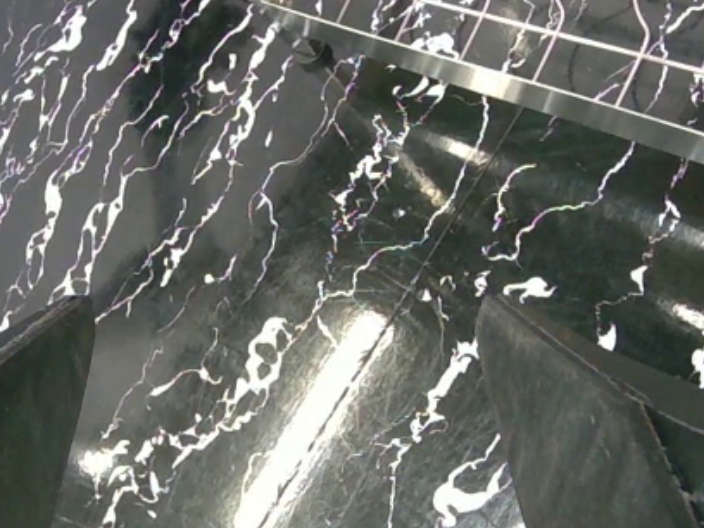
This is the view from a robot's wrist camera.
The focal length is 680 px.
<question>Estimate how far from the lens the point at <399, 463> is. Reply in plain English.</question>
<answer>In this image, the depth of the point at <399, 463> is roughly 351 millimetres.</answer>
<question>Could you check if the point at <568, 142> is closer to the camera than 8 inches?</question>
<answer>no</answer>
